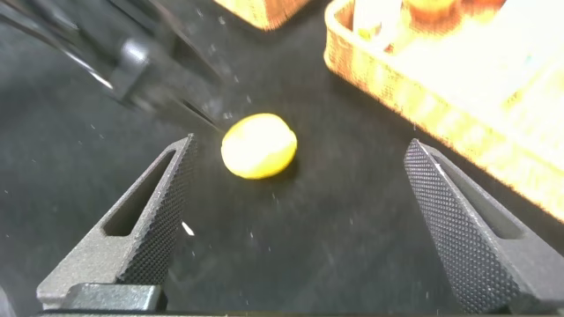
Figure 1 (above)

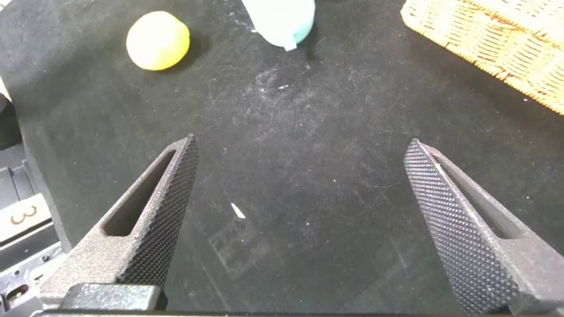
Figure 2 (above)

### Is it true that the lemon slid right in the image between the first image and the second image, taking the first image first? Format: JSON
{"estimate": "no"}

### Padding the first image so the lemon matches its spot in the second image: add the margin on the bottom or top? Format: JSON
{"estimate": "bottom"}

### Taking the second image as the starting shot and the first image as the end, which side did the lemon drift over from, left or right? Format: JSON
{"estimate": "left"}

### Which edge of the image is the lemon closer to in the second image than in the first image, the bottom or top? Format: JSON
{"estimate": "top"}

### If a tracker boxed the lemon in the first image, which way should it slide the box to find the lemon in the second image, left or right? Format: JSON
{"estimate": "left"}

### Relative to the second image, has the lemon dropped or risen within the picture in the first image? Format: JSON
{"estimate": "dropped"}

